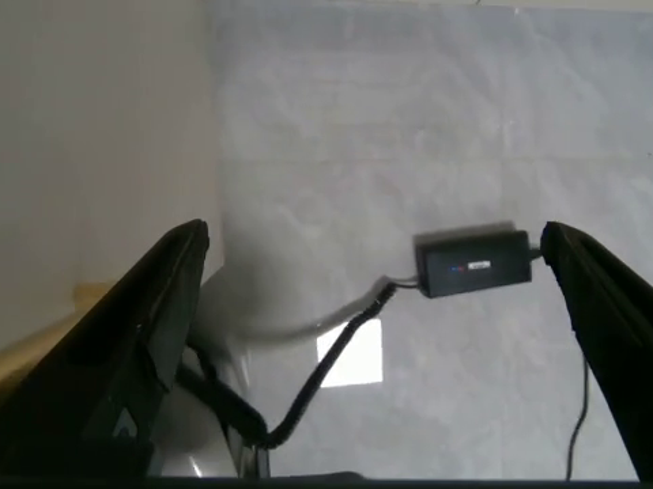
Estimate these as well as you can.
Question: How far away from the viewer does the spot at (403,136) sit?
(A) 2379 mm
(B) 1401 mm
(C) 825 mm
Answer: C

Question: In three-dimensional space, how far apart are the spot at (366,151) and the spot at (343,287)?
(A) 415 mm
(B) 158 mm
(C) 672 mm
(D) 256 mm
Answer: D

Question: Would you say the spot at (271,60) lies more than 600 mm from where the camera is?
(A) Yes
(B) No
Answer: A

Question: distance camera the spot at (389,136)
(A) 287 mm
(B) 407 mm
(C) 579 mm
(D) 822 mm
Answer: D

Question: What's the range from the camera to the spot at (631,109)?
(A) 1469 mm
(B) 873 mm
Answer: B

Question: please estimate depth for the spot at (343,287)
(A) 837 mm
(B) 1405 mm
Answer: A

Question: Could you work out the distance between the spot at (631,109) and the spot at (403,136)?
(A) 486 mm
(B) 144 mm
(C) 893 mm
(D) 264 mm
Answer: A

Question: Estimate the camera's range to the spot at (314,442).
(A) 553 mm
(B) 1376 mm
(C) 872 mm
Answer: C

